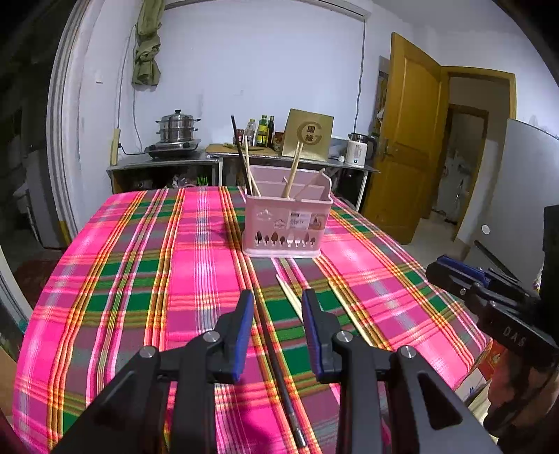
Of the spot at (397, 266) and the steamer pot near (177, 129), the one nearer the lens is the spot at (397, 266).
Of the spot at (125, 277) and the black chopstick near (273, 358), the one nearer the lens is the black chopstick near (273, 358).
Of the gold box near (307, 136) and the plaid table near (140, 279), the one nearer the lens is the plaid table.
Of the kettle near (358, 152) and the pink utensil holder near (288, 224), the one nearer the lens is the pink utensil holder.
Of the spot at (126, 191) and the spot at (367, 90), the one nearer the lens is the spot at (126, 191).
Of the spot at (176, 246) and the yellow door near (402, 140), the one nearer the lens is the spot at (176, 246).
